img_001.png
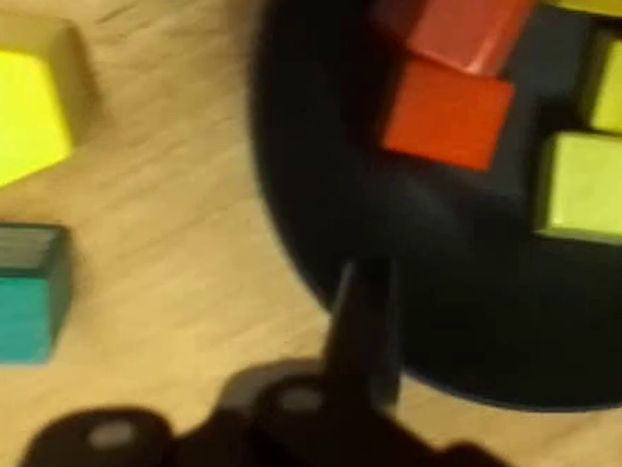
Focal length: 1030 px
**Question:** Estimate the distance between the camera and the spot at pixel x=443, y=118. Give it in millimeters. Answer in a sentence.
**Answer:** The camera sees the spot at pixel x=443, y=118 at a depth of 286 mm.

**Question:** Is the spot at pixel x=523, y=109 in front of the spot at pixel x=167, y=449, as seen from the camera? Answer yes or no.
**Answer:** no

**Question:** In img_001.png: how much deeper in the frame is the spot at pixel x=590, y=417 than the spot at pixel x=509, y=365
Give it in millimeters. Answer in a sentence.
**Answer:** The extra depth of the spot at pixel x=590, y=417 over the spot at pixel x=509, y=365 is 79 mm.

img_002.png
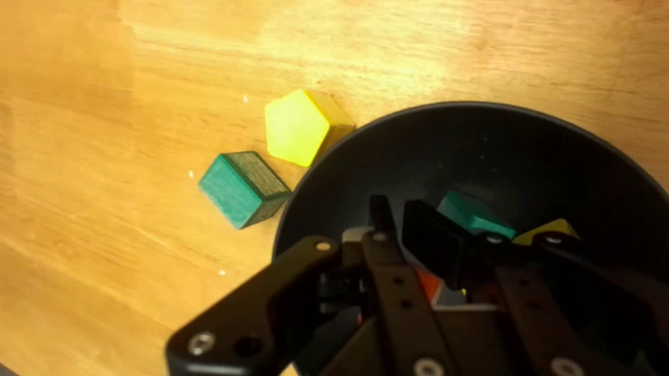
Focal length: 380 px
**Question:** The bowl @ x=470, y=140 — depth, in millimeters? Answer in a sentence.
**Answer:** The bowl @ x=470, y=140 has a depth from the camera of 174 mm.

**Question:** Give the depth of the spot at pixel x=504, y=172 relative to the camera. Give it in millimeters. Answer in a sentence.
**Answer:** Along the camera's viewing axis, the spot at pixel x=504, y=172 is 188 mm out.

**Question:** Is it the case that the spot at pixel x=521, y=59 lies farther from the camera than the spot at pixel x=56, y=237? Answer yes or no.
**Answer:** no

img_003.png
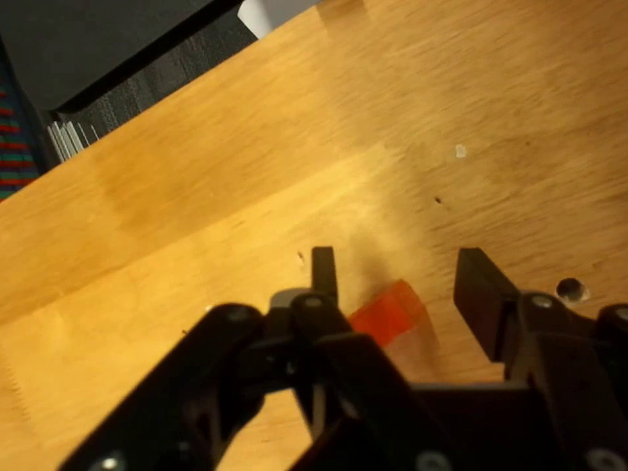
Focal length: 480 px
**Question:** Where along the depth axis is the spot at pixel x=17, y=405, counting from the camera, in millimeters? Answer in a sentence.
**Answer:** The estimated depth of the spot at pixel x=17, y=405 from the camera is 295 mm.

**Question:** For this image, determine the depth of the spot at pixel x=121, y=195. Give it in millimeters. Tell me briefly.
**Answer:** The spot at pixel x=121, y=195 sits 253 mm from the camera.

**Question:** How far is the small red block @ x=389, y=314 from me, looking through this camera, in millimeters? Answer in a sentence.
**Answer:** Looking through the camera, the small red block @ x=389, y=314 is about 193 mm away.

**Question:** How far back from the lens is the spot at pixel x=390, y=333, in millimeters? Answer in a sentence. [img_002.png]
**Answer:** In camera coordinates, the spot at pixel x=390, y=333 has a depth of 76 mm.

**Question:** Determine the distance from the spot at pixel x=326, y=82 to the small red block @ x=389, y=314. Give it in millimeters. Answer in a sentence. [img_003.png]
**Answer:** Between the spot at pixel x=326, y=82 and the small red block @ x=389, y=314, the distance is 103 mm.

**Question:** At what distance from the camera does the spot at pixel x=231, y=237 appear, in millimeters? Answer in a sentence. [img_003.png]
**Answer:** The camera is separated from the spot at pixel x=231, y=237 by 232 mm.

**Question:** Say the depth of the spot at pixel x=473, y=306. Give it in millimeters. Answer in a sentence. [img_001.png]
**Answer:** The spot at pixel x=473, y=306 lies at roughly 294 mm from the camera.

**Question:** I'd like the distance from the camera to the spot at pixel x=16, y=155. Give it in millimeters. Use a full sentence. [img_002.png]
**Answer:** The distance between the camera and the spot at pixel x=16, y=155 comes out to 363 mm.

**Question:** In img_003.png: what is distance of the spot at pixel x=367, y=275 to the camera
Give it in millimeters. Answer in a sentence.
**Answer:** From the lens, the spot at pixel x=367, y=275 is about 211 mm away.

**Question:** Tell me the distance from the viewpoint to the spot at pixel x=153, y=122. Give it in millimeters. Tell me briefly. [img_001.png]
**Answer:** The spot at pixel x=153, y=122 sits 311 mm from the camera.

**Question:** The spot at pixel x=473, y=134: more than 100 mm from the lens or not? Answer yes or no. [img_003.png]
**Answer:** yes

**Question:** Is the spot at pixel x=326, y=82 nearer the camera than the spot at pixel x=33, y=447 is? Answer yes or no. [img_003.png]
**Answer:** yes

